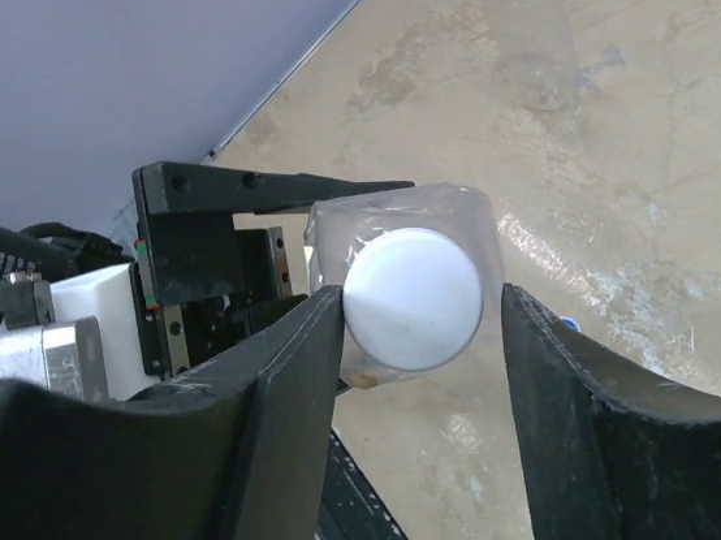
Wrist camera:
Lining my fingers up with the short bottle at (x=527, y=20) takes a sideways move of 8.2 centimeters right.
The lateral shift required before the jaws line up with the white cap at (x=414, y=299) is 0.2 centimeters left.
Counting only the direction the gripper points, the short bottle at (x=527, y=20) is ahead of the jaw tips by 31.4 centimeters.
